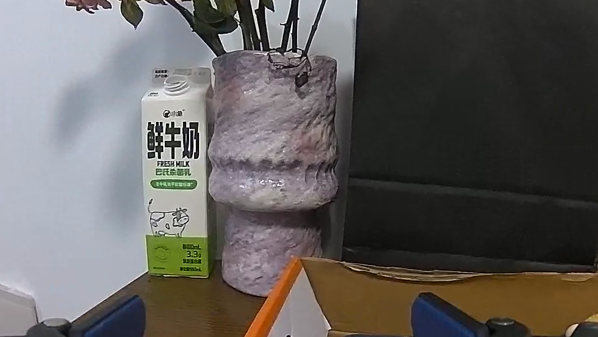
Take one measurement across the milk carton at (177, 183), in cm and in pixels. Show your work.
Actual span ≈ 22.8 cm
Edges: (175, 69), (180, 275)
Span in pixels = √((180 − 175)² + (275 − 69)²) = 206 px
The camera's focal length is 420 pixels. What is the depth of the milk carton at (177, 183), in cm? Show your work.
Distance = focal length × actual span ÷ span in pixels = 420 × 22.8 ÷ 206 = 46.5 cm
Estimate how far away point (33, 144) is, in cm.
61.7
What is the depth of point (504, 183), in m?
0.337
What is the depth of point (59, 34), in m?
0.567
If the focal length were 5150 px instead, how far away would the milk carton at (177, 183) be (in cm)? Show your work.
Distance = focal length × actual span ÷ span in pixels = 5150 × 22.8 ÷ 206 = 570.0 cm
